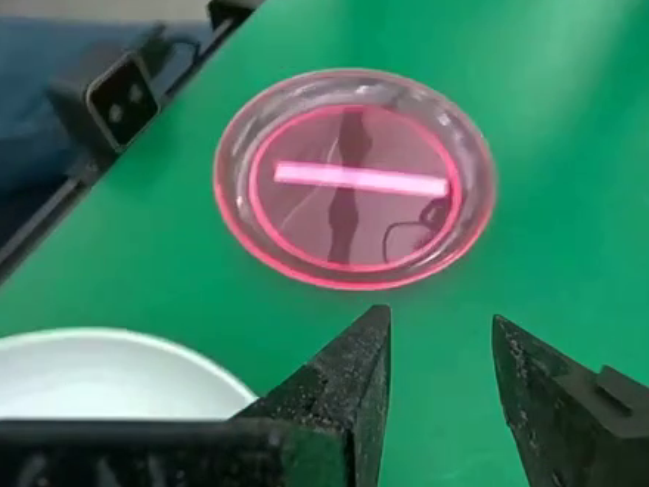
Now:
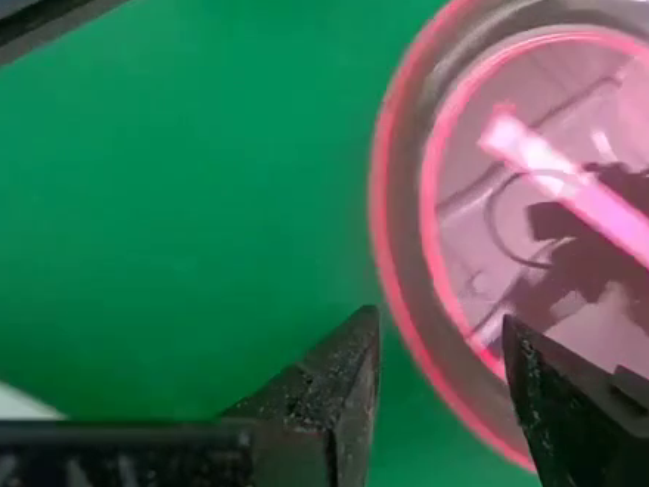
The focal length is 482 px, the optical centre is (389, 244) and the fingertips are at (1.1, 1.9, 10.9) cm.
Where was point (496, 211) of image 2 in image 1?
[315, 209]
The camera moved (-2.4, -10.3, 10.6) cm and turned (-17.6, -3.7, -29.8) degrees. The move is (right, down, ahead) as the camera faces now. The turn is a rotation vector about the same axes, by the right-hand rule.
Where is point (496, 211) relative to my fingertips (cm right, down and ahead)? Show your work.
Match in image 1: (315, 209)
Lens distortion: small
Corrected for the turn = (315, 209) rotated by (17.6, 3.7, 29.8) degrees = (410, 32)
Shift in y = 32 − 211 = -179 px
Pixels from centre = 32 − 244 = -212 px
Depth = (focal length × move down − pixels from centre × move ahead) ÷ shift = (482 × (-10.3) − (-212) × 10.6) ÷ (-179) = (-4964.6 − (-2247.2)) ÷ (-179) = -2717.4 ÷ (-179) = 15.2 cm
Right of the camera = (x − centre x) × depth ÷ focal length = (496 − 389) × 15.2 ÷ 482 = 3.4 cm
Down from the camera = (y − centre y) × depth ÷ focal length = (211 − 244) × 15.2 ÷ 482 = -1.0 cm
Offset = (right, down, depth) − fingertips = (3.4, -1.0, 15.2) − (1.1, 1.9, 10.9) = (2.3, -2.9, 4.3) cm
Between the fingers? no
